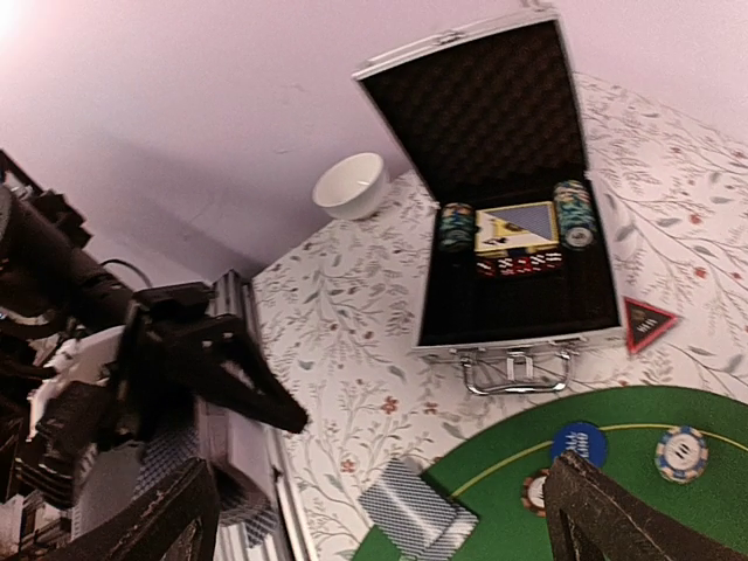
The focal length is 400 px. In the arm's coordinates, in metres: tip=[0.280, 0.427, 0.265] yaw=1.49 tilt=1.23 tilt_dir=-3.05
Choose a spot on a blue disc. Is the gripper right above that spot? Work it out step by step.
Blue disc: pixel (580, 437)
Going straight down, the gripper lands at: (520, 534)
Gap right in the image ≈ 0.063 m
Gap up in the image ≈ 0.068 m
Image right, in the arm's axes = (cos(yaw), sin(yaw)) = (cos(1.49), sin(1.49)) = (0.081, 0.997)
Image up, in the arm's axes = (-sin(yaw), cos(yaw)) = (-0.997, 0.081)
Move = gap right · image right + gap up · image up = 0.063 · (0.081, 0.997) + 0.068 · (-0.997, 0.081) = (-0.063, 0.068) m
Goal = tip + move = (0.280, 0.427) + (-0.063, 0.068) = (0.217, 0.495) m
Distance to move = √((-0.063)² + 0.068²) = 0.093 m
Lined up (within 0.02 m)? 0.093 ≥ 0.02, so no
